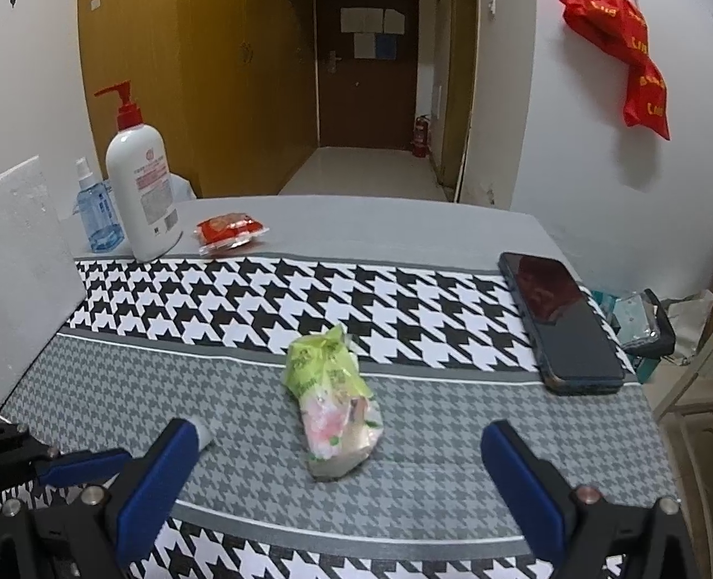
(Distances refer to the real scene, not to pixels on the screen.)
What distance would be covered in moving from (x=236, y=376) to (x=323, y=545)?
121mm

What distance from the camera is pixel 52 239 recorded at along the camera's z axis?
0.728ft

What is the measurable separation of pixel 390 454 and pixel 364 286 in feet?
0.498

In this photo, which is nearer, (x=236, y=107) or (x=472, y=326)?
(x=472, y=326)

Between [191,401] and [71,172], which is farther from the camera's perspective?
[71,172]

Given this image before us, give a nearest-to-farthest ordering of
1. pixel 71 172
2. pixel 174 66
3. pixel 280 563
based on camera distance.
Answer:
pixel 280 563 → pixel 174 66 → pixel 71 172

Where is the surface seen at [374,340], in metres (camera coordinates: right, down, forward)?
(0.012, 0.036, 0.240)

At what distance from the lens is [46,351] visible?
0.705ft

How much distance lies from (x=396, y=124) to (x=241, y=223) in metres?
3.571

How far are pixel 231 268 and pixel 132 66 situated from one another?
56.29 inches

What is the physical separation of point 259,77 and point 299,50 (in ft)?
3.504

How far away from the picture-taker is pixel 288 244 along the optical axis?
1.136ft

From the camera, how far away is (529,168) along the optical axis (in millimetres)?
1060

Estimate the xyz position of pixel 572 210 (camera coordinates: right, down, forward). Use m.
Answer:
(0.836, -0.326, 1.112)

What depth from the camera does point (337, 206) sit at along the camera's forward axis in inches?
16.62

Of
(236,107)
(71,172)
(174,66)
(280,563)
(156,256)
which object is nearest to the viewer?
(280,563)

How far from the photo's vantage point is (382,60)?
298.6 cm

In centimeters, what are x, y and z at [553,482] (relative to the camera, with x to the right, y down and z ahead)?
(5.2, 4.8, 6.8)

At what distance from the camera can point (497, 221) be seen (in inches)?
16.11

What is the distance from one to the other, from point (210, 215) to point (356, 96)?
3467mm

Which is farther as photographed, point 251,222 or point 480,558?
point 251,222

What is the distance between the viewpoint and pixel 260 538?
128 millimetres

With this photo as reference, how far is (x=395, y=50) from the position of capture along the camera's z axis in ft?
9.504
